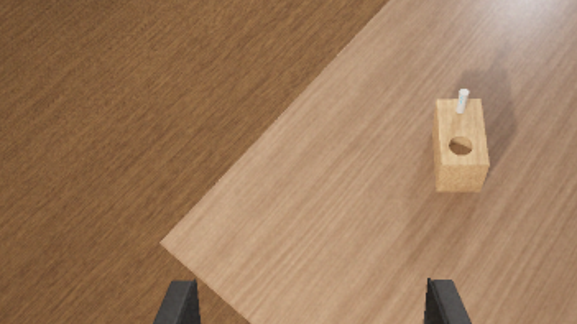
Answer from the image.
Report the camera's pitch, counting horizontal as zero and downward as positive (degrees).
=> 59
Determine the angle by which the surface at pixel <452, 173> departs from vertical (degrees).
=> 1
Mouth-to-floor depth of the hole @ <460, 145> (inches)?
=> 0.5
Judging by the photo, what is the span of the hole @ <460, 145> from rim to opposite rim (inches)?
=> 0.7
